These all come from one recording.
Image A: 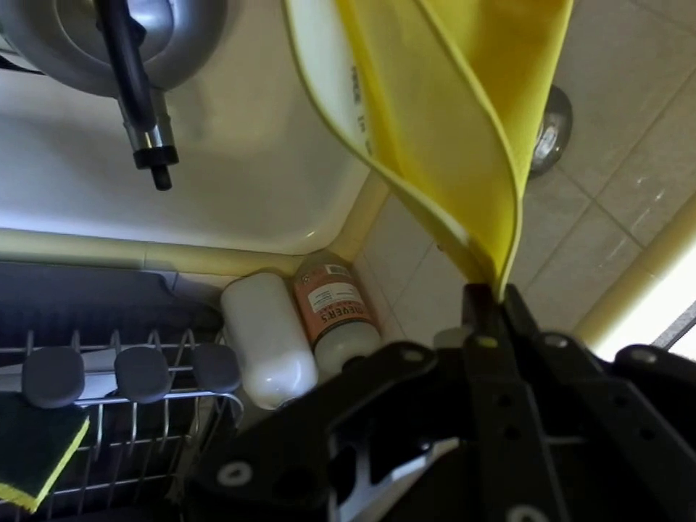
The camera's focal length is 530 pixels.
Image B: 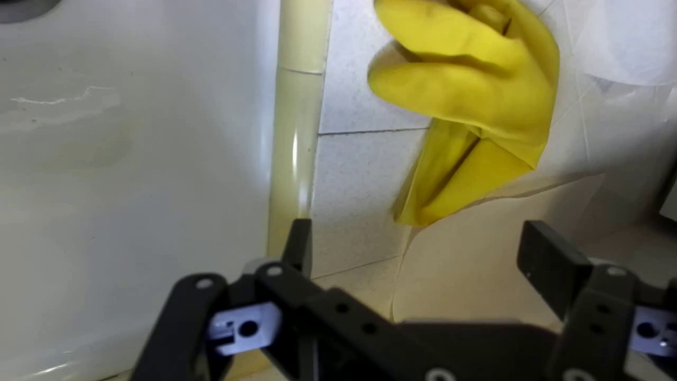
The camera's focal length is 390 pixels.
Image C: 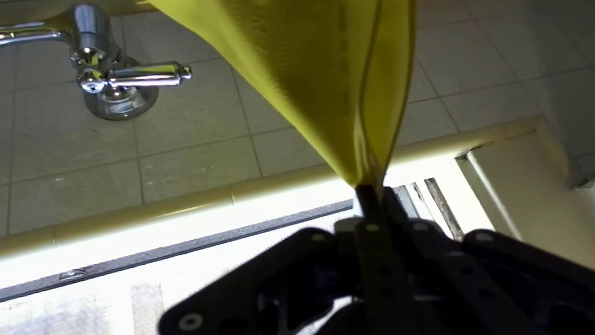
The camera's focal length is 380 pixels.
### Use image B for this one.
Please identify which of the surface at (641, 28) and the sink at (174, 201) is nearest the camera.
Looking at the surface at (641, 28) and the sink at (174, 201), what sits nearer the lens is the sink at (174, 201).

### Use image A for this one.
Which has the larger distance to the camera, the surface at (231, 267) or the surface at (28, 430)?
Of the surface at (231, 267) and the surface at (28, 430), the one farther from the camera is the surface at (231, 267).

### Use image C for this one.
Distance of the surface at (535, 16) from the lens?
Along the camera's viewing axis, the surface at (535, 16) is 51.6 cm out.

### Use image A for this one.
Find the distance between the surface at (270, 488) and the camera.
Measured from the camera, the surface at (270, 488) is 8.5 cm away.

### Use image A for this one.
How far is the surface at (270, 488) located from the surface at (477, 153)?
From the surface at (270, 488) to the surface at (477, 153) it is 11.1 cm.

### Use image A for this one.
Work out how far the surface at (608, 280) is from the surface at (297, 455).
Measured in 3D, the distance from the surface at (608, 280) to the surface at (297, 455) is 30.3 cm.

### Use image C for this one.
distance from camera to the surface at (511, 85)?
Along the camera's viewing axis, the surface at (511, 85) is 44.8 cm out.

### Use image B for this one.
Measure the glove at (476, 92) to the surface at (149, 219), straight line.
The surface at (149, 219) lies at a distance from the glove at (476, 92) of about 20.4 cm.

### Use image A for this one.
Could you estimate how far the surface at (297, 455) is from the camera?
The camera is separated from the surface at (297, 455) by 9.0 cm.

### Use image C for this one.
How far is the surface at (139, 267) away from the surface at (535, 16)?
The straight-line distance between the surface at (139, 267) and the surface at (535, 16) is 61.8 cm.

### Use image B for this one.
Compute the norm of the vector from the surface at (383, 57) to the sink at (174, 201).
Measured point to point, the surface at (383, 57) and the sink at (174, 201) are 14.8 cm apart.

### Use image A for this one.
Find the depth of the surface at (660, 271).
Judging by eye, the surface at (660, 271) is 30.9 cm from the camera.

